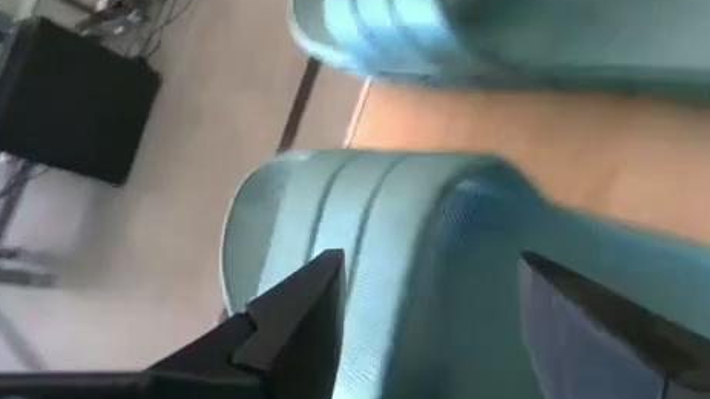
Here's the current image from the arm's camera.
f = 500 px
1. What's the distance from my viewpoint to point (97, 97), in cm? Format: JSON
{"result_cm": 217.6}
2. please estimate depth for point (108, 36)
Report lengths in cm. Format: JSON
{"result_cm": 257.8}
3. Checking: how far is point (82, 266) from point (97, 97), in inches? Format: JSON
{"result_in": 33.1}
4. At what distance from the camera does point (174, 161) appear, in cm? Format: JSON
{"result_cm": 220.7}
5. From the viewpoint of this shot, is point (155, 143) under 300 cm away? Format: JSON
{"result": true}
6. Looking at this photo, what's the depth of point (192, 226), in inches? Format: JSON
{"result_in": 79.6}
